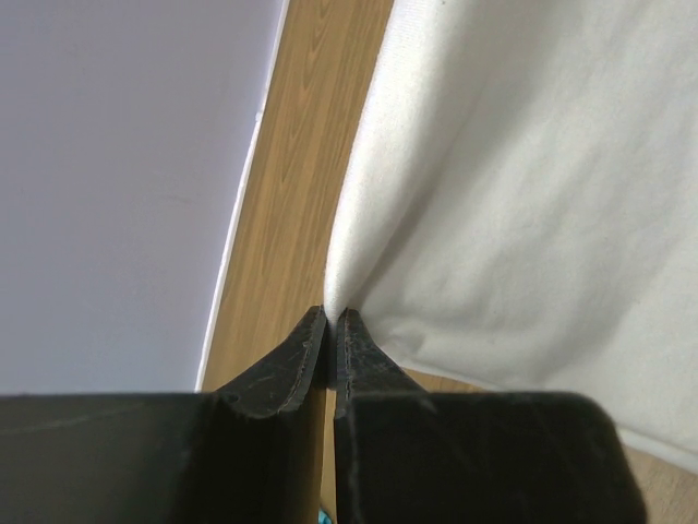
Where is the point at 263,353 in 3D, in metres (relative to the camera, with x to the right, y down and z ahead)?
(-0.091, 0.087, 0.439)

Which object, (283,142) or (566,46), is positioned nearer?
(566,46)

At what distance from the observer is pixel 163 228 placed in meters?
0.457

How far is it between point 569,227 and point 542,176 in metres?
0.024

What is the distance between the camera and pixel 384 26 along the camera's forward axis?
1.114ft

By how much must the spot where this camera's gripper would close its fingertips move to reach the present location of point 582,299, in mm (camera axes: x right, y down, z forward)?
(100, -3, 22)

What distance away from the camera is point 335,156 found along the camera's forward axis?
37.4 centimetres

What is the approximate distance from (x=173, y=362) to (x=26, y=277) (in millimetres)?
191

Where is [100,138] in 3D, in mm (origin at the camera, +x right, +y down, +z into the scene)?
(-231, -120, 389)

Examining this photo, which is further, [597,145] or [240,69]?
[240,69]

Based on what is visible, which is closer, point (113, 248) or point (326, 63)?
point (326, 63)

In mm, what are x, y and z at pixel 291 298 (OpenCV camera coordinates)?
(-58, 29, 410)

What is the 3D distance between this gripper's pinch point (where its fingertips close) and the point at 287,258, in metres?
0.274

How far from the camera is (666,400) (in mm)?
160

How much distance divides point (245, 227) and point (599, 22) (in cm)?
37.9

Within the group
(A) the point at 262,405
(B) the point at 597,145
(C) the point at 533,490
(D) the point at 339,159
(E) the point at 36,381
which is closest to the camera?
(C) the point at 533,490

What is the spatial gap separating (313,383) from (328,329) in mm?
38

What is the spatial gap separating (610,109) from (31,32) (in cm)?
41.0

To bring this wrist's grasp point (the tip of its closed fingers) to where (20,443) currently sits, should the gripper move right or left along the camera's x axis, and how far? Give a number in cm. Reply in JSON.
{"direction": "left", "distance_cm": 1.9}

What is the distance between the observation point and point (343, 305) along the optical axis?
13.2 centimetres

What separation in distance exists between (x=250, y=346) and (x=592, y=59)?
0.393 metres

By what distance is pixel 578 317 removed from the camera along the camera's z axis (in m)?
0.173

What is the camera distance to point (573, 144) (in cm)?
17.3

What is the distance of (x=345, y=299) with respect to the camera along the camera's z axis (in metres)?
0.131

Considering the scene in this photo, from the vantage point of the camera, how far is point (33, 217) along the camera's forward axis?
14.85 inches

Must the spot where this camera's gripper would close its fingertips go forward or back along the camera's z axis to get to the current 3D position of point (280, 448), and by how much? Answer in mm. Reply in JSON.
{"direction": "back", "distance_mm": 97}

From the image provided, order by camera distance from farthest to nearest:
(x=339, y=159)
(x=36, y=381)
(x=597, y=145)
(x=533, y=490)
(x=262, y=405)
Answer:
1. (x=36, y=381)
2. (x=339, y=159)
3. (x=597, y=145)
4. (x=262, y=405)
5. (x=533, y=490)
